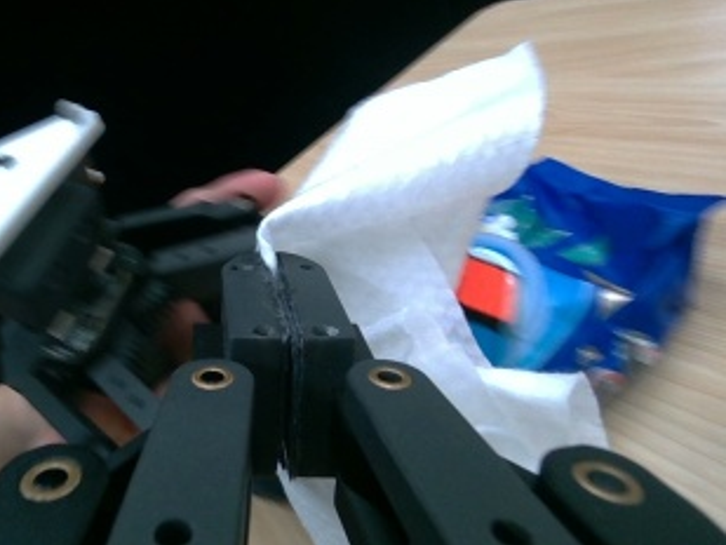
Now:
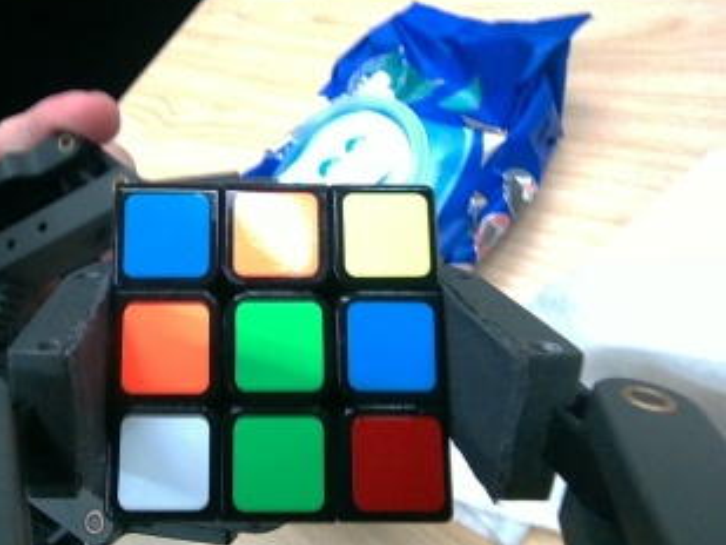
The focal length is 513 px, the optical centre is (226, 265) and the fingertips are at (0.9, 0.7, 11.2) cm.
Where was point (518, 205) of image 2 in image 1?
[636, 367]
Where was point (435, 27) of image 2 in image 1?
[567, 182]
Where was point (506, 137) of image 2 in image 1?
[630, 298]
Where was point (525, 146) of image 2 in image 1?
[647, 310]
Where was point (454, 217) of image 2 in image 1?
[562, 363]
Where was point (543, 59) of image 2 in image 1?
[676, 231]
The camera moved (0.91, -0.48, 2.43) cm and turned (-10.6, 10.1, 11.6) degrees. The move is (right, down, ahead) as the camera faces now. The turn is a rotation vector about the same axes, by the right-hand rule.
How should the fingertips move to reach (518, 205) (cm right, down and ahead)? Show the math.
Same point in image 1: (636, 367)
Lens distortion: small, but the parallax is too slight for a reliable depth
Depth by eye ≈ 19.7 cm
Right of the camera = (x - centre x) * depth / focal length = (518 - 226) * 19.7 / 513 = 11.2 cm
Down from the camera = (y - centre y) * depth / focal length = (205 - 265) * 19.7 / 513 = -2.3 cm
Offset = (right, down, depth) - fingertips = (11.2, -2.3, 19.7) - (0.9, 0.7, 11.2) = (10.3, -3.0, 8.5) cm
Between the fingers? no
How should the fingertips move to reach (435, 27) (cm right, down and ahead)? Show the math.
Same point in image 1: (567, 182)
Lens distortion: small
Without the rotation = (567, 182) rotated by (10.6, -10.1, -11.6) degrees = (433, 36)
Shift in y = 36 - 27 = 9 px, too small to triangulate
Depth by eye ≈ 26.2 cm
Right of the camera ≈ 10.8 cm
Down from the camera ≈ -12.3 cm
Offset = (right, down, depth) - fingertips = (10.8, -12.3, 26.2) - (0.9, 0.7, 11.2) = (9.9, -13.0, 15.0) cm
Between the fingers? no
